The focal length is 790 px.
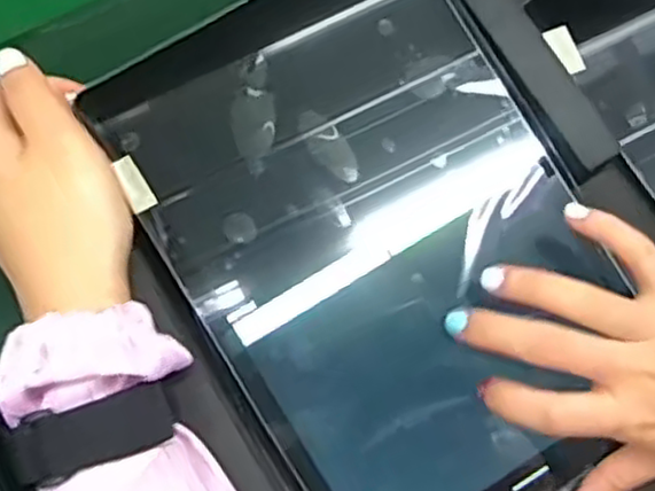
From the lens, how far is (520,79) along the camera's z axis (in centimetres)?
35.5

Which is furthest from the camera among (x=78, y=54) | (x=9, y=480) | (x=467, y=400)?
(x=78, y=54)

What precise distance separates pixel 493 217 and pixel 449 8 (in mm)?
98

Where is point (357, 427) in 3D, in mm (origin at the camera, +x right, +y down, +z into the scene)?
(13, 78, 335)

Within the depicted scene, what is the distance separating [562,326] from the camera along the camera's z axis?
0.299 metres

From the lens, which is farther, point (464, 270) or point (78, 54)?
point (78, 54)

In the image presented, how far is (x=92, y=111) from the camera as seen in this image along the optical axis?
0.357 metres

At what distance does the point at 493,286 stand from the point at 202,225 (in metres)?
0.129

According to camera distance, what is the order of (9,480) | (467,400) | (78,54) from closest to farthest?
(9,480) → (467,400) → (78,54)

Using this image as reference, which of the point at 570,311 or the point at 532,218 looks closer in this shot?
the point at 570,311

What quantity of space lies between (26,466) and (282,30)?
21.2 centimetres

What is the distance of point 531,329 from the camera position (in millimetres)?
303

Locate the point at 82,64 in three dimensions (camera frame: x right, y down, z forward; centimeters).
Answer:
(-11.3, -8.4, 38.6)

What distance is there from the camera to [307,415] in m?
0.333

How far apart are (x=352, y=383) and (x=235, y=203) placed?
9.3 cm

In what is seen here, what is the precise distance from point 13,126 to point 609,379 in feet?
0.823

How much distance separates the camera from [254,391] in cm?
33.4

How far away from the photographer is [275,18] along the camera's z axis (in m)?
0.371

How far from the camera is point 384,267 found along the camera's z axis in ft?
1.126

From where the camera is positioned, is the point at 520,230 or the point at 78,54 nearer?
the point at 520,230

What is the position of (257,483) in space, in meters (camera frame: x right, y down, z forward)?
(-0.027, 0.096, 0.317)

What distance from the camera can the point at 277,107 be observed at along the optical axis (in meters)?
0.359

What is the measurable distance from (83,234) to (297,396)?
0.351ft
